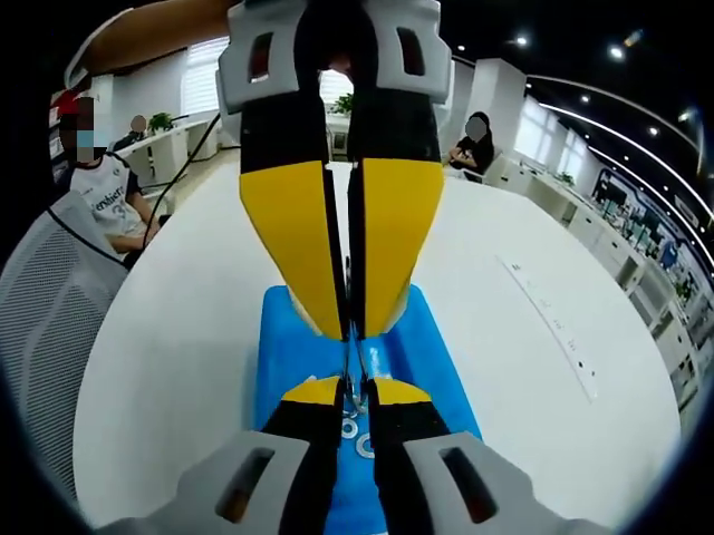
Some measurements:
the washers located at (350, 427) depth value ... 14.1 cm
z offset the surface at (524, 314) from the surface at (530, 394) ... 8.8 cm
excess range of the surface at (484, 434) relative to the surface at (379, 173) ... 8.9 cm
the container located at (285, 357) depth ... 17.6 cm
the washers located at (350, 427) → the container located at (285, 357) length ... 7.7 cm
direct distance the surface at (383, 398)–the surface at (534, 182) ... 314.6 cm
